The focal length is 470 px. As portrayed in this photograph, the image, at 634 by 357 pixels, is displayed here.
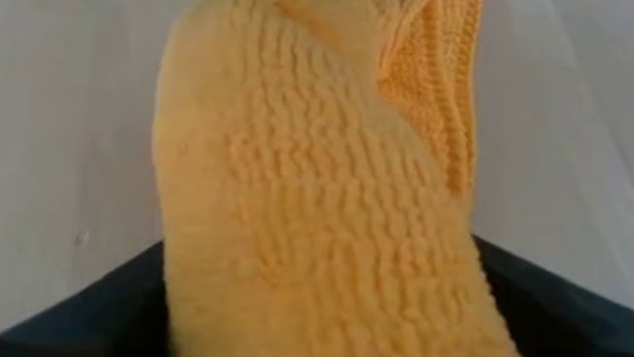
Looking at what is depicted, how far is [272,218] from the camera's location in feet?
0.218

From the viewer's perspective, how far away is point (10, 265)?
0.089 m

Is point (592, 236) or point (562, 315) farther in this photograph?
point (592, 236)

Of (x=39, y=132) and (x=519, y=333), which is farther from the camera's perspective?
(x=39, y=132)

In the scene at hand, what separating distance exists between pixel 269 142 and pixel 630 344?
54mm

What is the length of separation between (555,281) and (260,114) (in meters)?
0.055

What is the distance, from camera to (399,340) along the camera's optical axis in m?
0.059

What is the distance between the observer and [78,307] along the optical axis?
62 millimetres

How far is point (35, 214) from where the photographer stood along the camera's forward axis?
0.094 meters

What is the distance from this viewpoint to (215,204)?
0.069 metres

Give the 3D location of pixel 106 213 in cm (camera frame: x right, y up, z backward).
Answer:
(-4.4, -0.7, -9.5)

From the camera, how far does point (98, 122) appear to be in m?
0.107

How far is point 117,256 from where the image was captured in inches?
3.63

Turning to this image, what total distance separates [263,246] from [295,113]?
0.022m

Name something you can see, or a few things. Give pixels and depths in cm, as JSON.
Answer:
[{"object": "towel", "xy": [309, 243], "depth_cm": 6.5}]

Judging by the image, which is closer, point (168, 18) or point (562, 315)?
point (562, 315)

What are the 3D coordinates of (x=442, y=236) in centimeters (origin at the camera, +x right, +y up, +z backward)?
(1.8, -0.8, -6.9)

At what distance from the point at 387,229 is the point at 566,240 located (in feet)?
0.207
